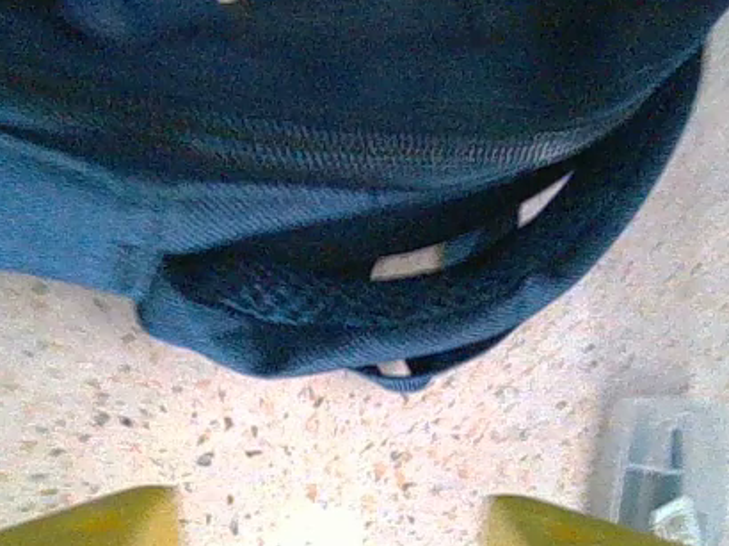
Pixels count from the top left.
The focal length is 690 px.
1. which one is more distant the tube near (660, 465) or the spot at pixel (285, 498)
The tube near (660, 465).
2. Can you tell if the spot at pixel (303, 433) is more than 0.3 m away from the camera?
No.
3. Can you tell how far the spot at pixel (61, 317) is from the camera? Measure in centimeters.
~15 cm.
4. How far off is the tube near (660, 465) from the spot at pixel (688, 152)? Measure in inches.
~4 in.
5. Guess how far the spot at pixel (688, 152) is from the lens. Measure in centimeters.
~25 cm.
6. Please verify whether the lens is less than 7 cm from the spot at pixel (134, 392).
No.
